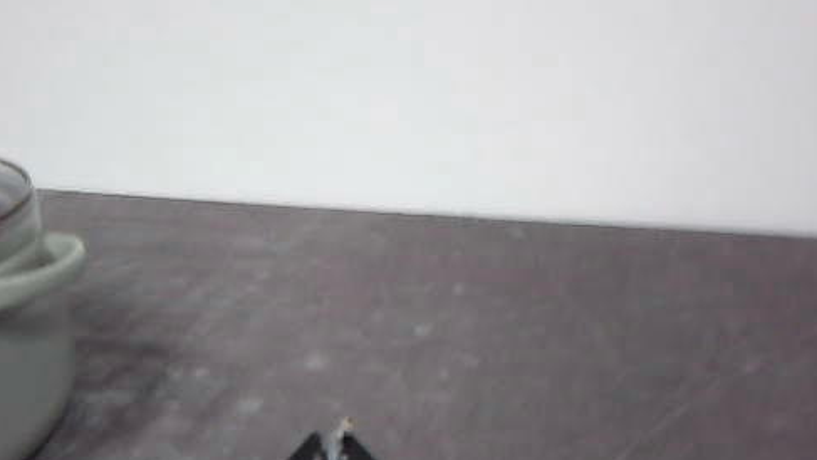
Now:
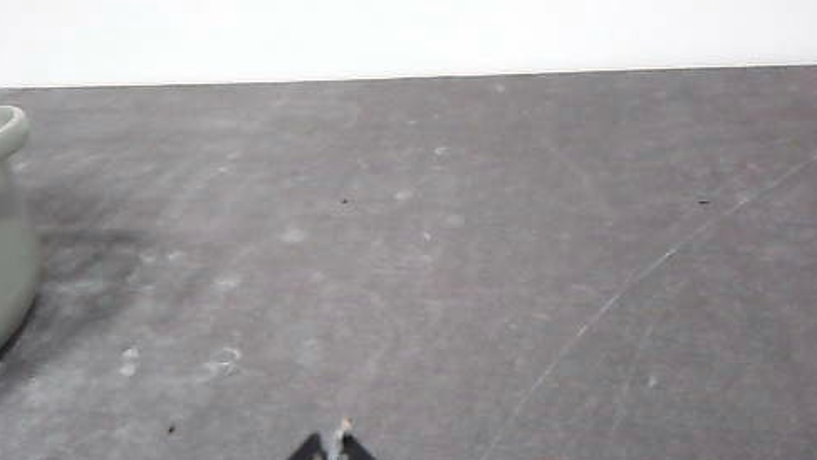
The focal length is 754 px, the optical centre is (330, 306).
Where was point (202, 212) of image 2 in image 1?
[229, 331]
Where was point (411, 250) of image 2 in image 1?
[428, 389]
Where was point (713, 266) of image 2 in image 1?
[719, 432]
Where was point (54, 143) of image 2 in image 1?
[93, 249]
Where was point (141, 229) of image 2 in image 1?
[170, 343]
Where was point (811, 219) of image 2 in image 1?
[813, 391]
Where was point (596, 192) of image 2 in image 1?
[607, 345]
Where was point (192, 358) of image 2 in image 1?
out of view
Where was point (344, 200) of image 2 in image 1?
[366, 331]
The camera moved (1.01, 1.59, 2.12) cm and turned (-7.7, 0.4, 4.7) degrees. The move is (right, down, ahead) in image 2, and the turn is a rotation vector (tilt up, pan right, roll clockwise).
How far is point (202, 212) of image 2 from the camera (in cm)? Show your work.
Same point in image 1: (229, 331)
Lens distortion: small
Corrected for the turn = (229, 331) rotated by (7.7, -0.4, -4.7) degrees = (221, 238)
Disparity in y = 238 - 212 = 26 px
Pixels from centre = 238 - 306 = -68 px
Depth = (focal length × move down - pixels from centre × move ahead) / disparity = (754 × 1.59 - (-68) × 2.12) / 26 = (1198.86 - (-144.16)) / 26 = 1343.02 / 26 = 51.7 cm
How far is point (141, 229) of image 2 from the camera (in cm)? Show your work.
Same point in image 1: (170, 343)
Lens distortion: small
Corrected for the turn = (170, 343) rotated by (7.7, -0.4, -4.7) degrees = (164, 255)
Disparity in y = 255 - 229 = 26 px
Pixels from centre = 255 - 306 = -51 px
Depth = (focal length × move down - pixels from centre × move ahead) / disparity = (754 × 1.59 - (-51) × 2.12) / 26 = (1198.86 - (-108.12)) / 26 = 1306.98 / 26 = 50.3 cm
